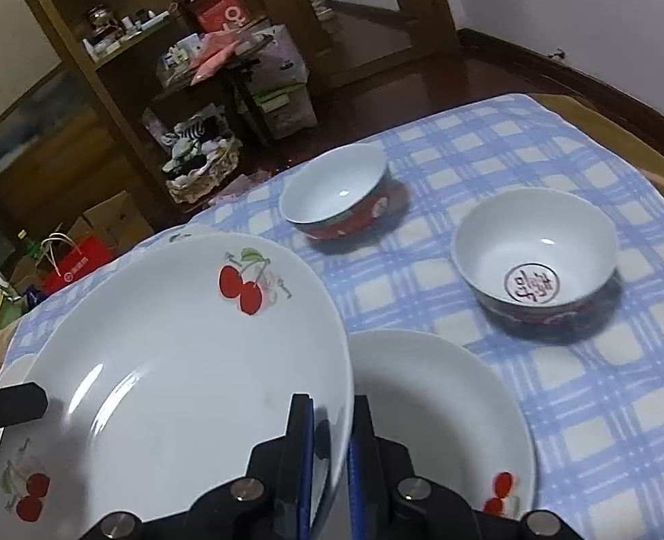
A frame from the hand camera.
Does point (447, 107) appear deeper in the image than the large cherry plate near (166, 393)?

yes

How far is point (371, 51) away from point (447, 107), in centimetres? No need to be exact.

~70 centimetres

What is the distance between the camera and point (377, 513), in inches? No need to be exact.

~3 inches

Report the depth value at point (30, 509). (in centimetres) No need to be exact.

~13 centimetres

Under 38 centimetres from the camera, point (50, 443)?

yes

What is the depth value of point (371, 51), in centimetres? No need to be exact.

~195 centimetres

